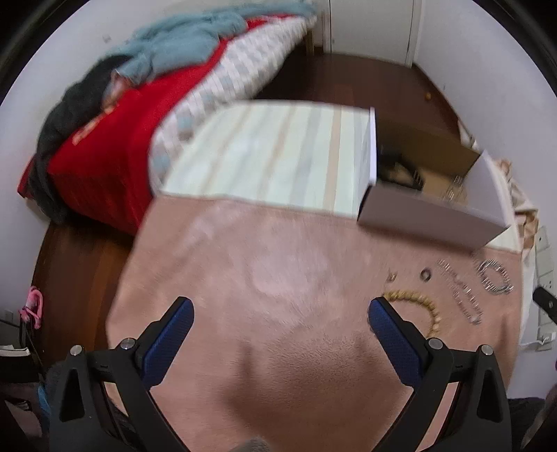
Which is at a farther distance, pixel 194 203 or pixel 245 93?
pixel 245 93

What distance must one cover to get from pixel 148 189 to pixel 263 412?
0.370m

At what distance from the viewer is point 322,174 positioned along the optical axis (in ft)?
0.843

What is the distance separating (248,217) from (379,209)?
0.142 metres

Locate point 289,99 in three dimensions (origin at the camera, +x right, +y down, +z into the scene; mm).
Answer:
(54, -807, 1077)

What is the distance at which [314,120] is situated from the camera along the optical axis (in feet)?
1.003

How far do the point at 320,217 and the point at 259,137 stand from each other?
0.538ft

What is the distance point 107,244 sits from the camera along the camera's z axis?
30.38 inches

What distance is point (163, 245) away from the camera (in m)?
0.237

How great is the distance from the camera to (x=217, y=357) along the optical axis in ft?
0.590

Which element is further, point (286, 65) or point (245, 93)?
point (286, 65)

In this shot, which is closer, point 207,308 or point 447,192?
point 207,308

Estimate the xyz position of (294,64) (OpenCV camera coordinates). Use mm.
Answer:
(119, -1427, 1348)

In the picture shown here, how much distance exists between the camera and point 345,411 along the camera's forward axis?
5.70 inches

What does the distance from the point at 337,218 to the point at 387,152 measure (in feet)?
0.357

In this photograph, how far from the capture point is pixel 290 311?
19.4 cm

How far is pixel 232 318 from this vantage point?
0.642ft
